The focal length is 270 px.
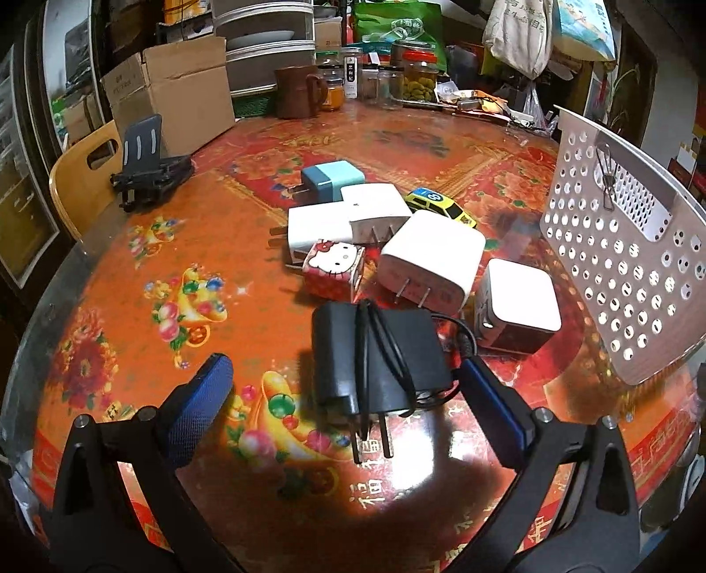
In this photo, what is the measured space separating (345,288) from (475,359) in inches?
3.06

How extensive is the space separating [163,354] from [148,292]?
64mm

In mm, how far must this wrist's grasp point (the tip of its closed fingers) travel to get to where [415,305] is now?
57

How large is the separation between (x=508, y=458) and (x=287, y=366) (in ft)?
0.375

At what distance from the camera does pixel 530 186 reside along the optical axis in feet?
0.942

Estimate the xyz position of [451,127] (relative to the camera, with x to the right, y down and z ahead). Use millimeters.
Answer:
(208, -296, 444)

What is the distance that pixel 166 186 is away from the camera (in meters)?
0.252

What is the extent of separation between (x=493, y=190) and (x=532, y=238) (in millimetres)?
87

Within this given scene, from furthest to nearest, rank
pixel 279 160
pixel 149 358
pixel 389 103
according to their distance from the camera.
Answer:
1. pixel 389 103
2. pixel 279 160
3. pixel 149 358

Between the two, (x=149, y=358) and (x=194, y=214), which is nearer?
(x=149, y=358)

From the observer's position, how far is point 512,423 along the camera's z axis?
63 mm

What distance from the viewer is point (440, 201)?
0.200m

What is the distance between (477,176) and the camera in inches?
11.50

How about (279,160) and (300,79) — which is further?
(300,79)

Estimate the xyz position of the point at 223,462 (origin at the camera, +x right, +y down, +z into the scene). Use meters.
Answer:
(-0.060, 0.090, 0.100)

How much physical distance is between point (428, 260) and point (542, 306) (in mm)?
71

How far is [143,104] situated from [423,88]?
1.920 ft

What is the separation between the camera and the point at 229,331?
0.500 feet

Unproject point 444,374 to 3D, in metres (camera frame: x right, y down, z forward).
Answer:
(0.041, 0.040, 0.103)

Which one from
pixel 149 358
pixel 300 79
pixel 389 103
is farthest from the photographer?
pixel 389 103

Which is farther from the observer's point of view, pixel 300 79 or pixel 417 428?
pixel 300 79

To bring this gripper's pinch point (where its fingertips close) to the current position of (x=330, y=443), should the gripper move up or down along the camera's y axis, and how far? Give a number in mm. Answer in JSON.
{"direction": "down", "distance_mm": 43}

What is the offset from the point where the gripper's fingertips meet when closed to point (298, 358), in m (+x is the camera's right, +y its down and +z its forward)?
(-0.025, 0.009, 0.011)

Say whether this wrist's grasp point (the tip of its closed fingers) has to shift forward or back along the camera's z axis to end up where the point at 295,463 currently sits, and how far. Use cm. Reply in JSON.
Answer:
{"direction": "back", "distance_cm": 2.7}

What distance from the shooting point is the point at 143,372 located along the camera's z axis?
129mm

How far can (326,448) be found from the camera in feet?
0.358

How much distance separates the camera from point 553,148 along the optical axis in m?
0.454
